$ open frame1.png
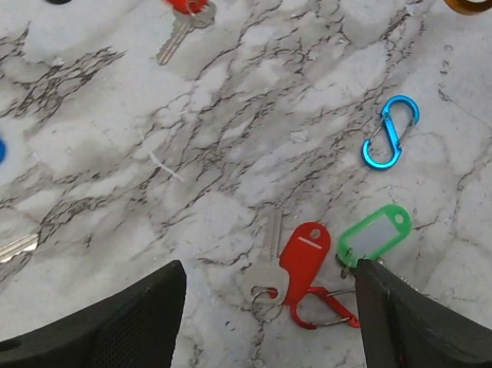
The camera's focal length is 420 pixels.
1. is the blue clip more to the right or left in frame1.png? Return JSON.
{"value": "right"}
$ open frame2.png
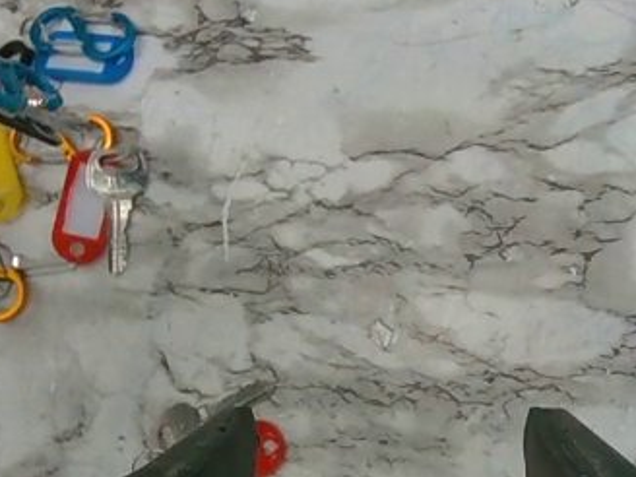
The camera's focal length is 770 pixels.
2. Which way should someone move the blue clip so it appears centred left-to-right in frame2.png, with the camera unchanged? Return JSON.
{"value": "right"}
